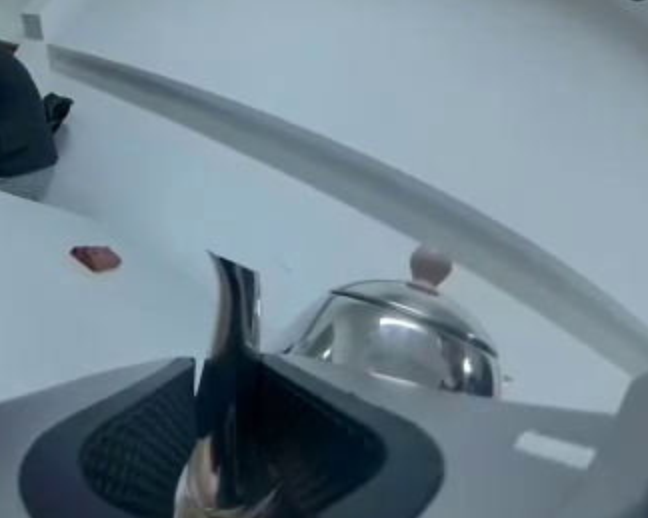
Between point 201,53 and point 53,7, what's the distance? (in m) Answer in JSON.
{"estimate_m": 1.511}

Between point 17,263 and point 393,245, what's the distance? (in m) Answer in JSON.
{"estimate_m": 1.132}

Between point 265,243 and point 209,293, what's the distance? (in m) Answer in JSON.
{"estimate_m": 0.297}

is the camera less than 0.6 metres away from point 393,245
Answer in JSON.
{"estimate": false}

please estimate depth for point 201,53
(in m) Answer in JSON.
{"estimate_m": 1.120}

